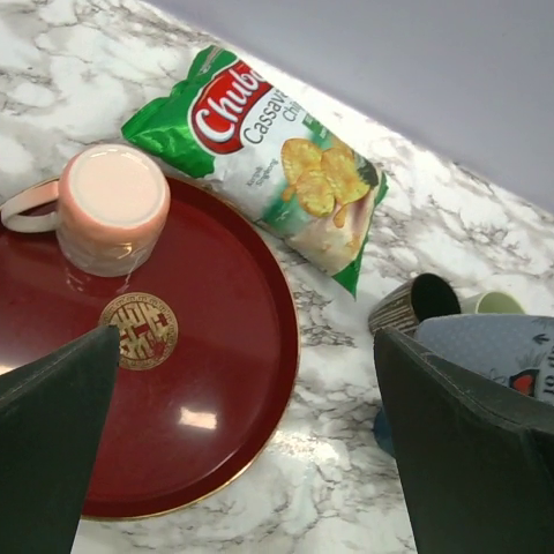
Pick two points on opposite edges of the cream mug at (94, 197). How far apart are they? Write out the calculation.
True span ≈ 10.5 cm
Endpoints: (63, 253), (123, 146)
Span in pixels = √((123 - 63)² + (253 - 146)²) = 123 px
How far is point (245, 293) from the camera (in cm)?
45.9
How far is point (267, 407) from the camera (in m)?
0.43
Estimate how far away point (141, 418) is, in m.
0.38
